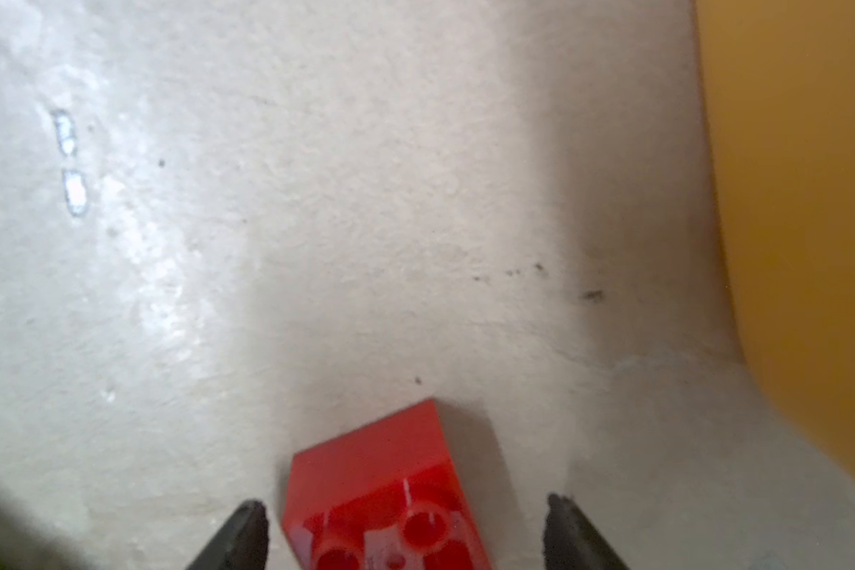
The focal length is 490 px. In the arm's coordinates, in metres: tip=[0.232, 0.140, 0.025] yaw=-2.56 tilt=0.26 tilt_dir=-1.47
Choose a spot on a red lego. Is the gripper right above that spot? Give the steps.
Red lego: at (378, 524)
Spot straight below the gripper: (401, 535)
Offset right in the picture ≈ -0.004 m
Offset up in the picture ≈ 0.008 m
Picture right, in the arm's axes = (cos(yaw), sin(yaw)) = (cos(-2.56), sin(-2.56)) = (-0.836, -0.549)
Picture up, in the arm's axes = (-sin(yaw), cos(yaw)) = (0.549, -0.836)
Move = offset right · picture right + offset up · picture up = -0.004 · (-0.836, -0.549) + 0.008 · (0.549, -0.836) = (0.008, -0.004) m
Goal = tip + move = (0.232, 0.140) + (0.008, -0.004) = (0.240, 0.136) m
Length of the move = √(0.008² + (-0.004)²) = 0.009 m
Lined up (within 0.02 m)? 0.009 < 0.02, so yes
